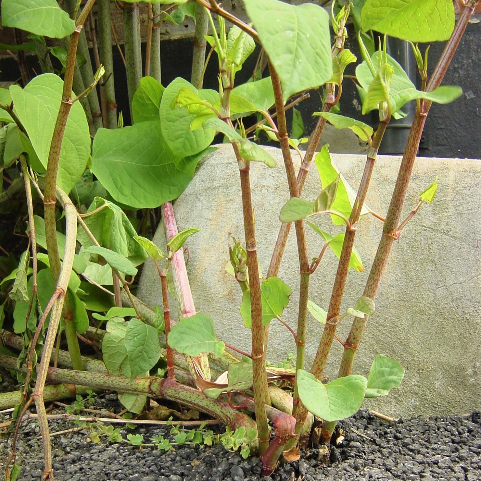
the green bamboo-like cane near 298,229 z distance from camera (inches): 26.5
